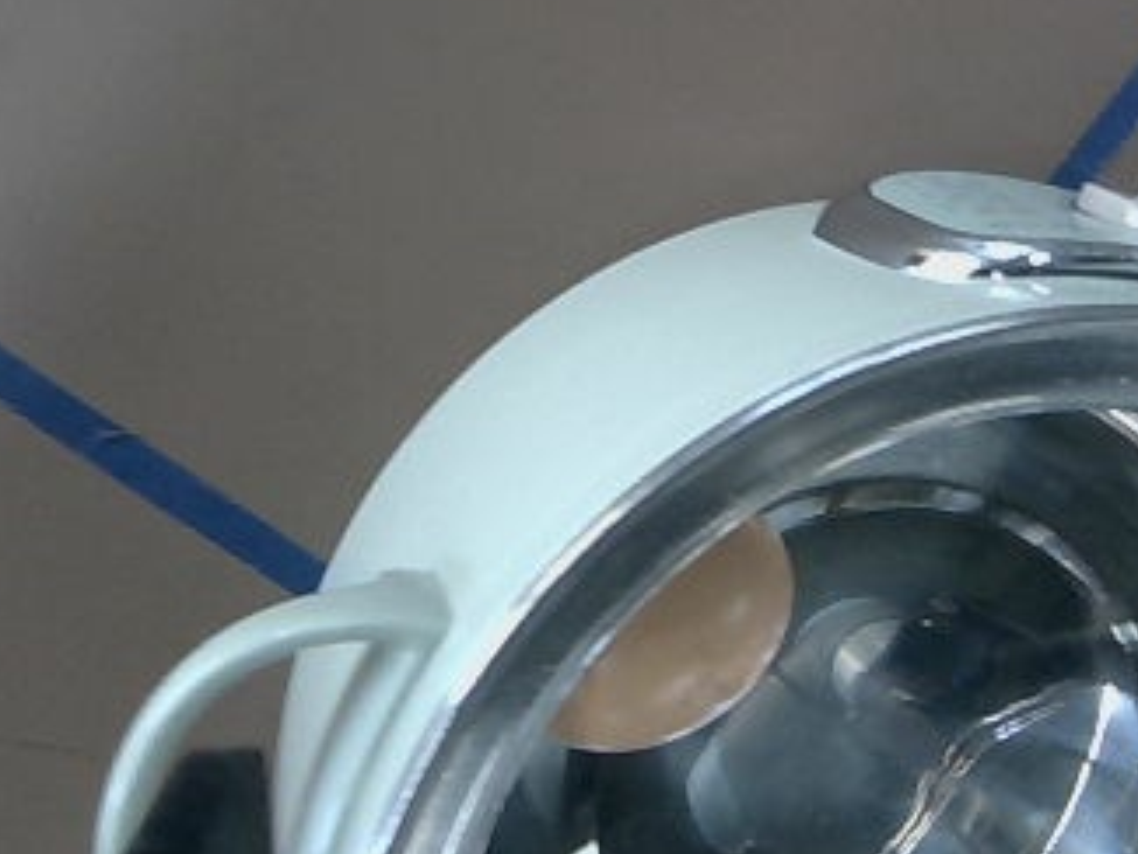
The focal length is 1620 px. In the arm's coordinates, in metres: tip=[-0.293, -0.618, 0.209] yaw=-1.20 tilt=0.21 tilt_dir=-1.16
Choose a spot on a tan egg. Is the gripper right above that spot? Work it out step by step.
Tan egg: pixel (691, 652)
Going straight down, the gripper lands at: (593, 538)
Offset right in the picture ≈ 0.030 m
Offset up in the picture ≈ -0.044 m
Picture right, in the arm's axes = (cos(yaw), sin(yaw)) = (cos(-1.20), sin(-1.20)) = (0.362, -0.932)
Picture up, in the arm's axes = (-sin(yaw), cos(yaw)) = (0.932, 0.362)
Move = offset right × picture right + offset up × picture up = 0.030 × (0.362, -0.932) + (-0.044) × (0.932, 0.362) = (-0.030, -0.044) m
New position = tip + move = (-0.293, -0.618) + (-0.030, -0.044) = (-0.323, -0.662) m
Length of the move = √((-0.030)² + (-0.044)²) = 0.053 m
Lined up (within 0.02 m)? 0.053 ≥ 0.02, so no
